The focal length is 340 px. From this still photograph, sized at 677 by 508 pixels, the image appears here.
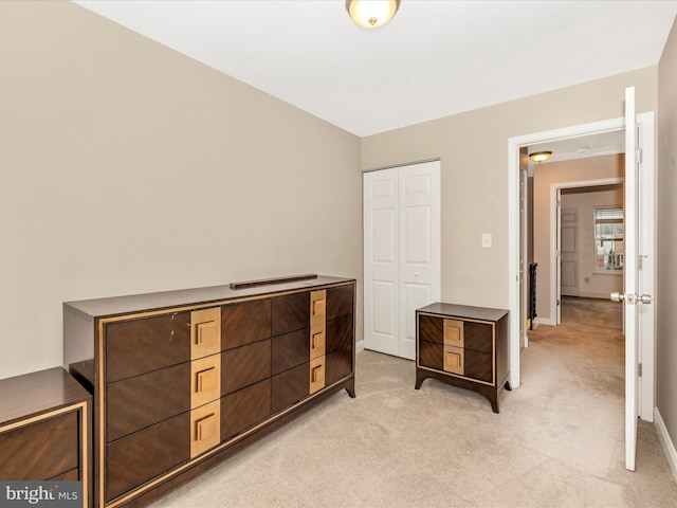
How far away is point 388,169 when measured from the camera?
146 inches

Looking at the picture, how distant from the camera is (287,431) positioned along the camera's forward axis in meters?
2.27

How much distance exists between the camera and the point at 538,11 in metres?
1.76

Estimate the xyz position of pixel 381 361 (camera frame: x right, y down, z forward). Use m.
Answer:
(0.46, 1.15, 3.58)

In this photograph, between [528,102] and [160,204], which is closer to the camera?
[160,204]

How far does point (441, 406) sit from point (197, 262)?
6.93 feet

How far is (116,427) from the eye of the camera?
1428 millimetres

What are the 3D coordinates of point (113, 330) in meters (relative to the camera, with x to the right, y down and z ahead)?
(-0.95, 0.32, 1.41)

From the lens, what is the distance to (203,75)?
2.30 metres

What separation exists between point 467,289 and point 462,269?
19 centimetres

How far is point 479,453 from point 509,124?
2559 millimetres

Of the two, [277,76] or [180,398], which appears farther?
[277,76]

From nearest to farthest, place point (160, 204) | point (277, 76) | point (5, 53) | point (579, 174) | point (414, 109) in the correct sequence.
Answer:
point (5, 53)
point (160, 204)
point (277, 76)
point (414, 109)
point (579, 174)

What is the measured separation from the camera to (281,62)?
7.55 feet

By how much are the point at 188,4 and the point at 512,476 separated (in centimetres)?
303

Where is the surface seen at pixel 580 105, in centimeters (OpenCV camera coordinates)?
(186, -114, 258)

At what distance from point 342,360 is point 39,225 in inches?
81.2

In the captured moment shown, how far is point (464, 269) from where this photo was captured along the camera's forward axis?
319 cm

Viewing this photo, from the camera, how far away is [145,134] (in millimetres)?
2016

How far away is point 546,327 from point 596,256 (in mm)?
3608

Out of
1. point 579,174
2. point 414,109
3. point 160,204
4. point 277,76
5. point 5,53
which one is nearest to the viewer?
point 5,53

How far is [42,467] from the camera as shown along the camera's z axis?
4.06ft
